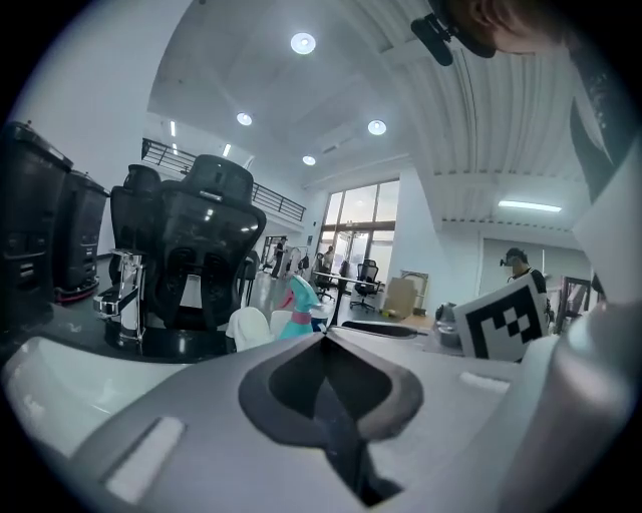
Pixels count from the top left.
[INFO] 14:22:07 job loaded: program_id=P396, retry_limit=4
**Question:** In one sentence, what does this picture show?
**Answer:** It shows a wide fisheye view from a gripper-mounted camera inside a bright workspace with office chairs, people and tall windows.

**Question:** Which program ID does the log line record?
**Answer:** P396

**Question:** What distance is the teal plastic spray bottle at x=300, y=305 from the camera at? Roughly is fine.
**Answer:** 0.2 m

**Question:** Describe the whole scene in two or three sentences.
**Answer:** A fisheye view shows a bright, high-ceilinged indoor space with white walls, round ceiling lights and tall windows at the back. Black mesh office chairs stand on the left, with pale gripper parts in the foreground and a teal object with a pink top just beyond them. Part of a person's head is visible at the top right, and another person in dark headgear is further back on the right.

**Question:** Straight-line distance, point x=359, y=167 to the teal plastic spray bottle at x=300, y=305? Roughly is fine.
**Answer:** 5.5 m

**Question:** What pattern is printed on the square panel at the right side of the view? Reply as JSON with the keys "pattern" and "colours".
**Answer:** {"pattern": "blocky grid-like fiducial marker", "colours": ["black", "white"]}

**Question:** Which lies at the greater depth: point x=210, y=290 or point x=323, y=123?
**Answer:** point x=323, y=123

